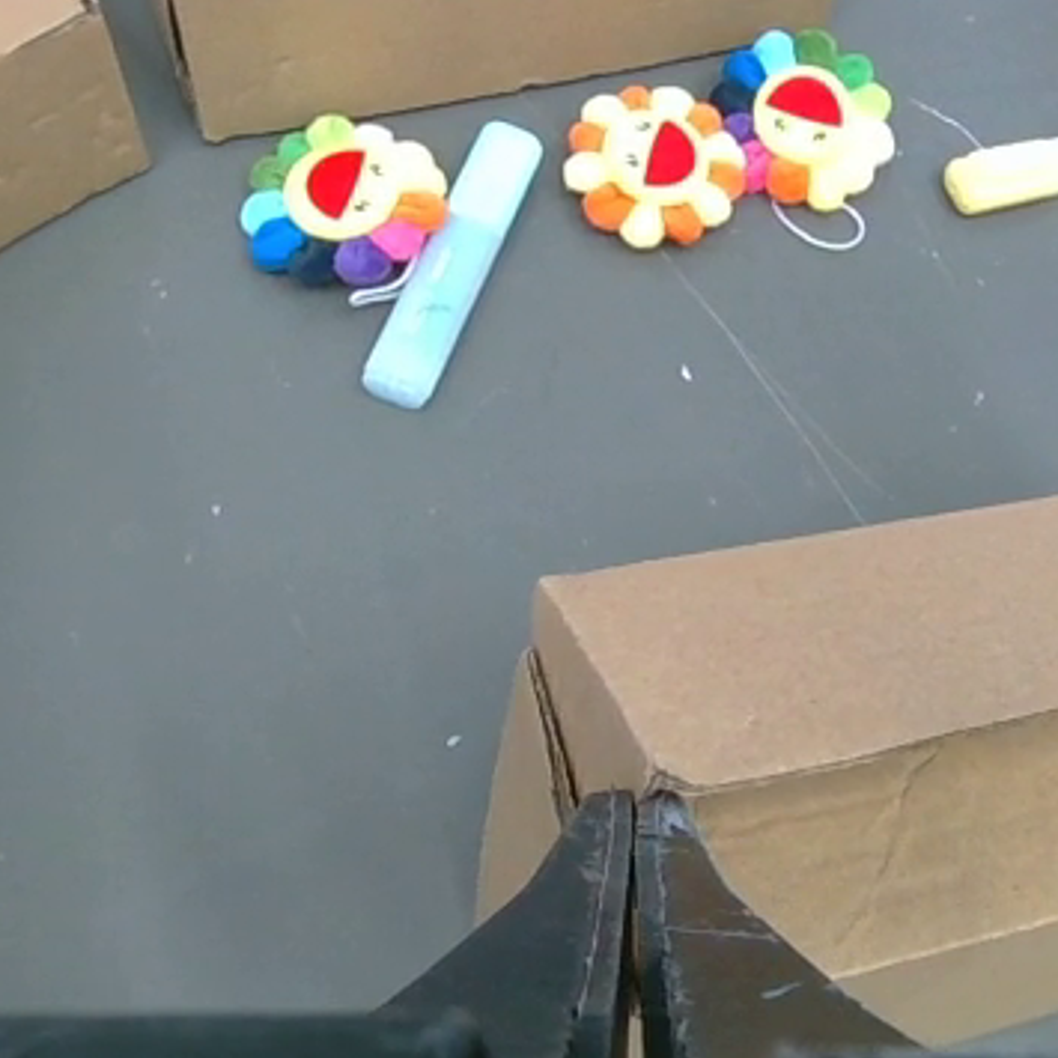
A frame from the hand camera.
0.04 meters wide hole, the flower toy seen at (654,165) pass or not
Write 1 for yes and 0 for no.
0
